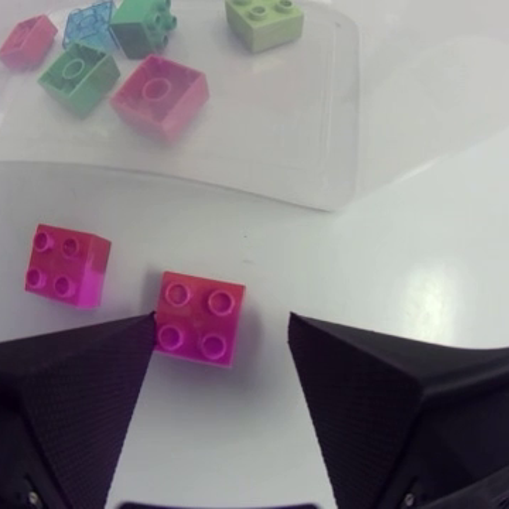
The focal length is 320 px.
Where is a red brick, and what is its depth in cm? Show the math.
Location: (200, 318)
Endpoints: (189, 359), (204, 277)
Span in pixels = √((204 - 189)² + (359 - 277)²) = 83 px
Actual span ≈ 3.2 cm
Depth = focal length · actual span / span in pixels = 320 · 3.2 / 83 = 12.3 cm
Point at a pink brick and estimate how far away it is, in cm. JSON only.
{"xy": [67, 265], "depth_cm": 12.3}
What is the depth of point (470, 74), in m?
0.15
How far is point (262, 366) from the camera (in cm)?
12.9
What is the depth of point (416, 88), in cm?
14.8
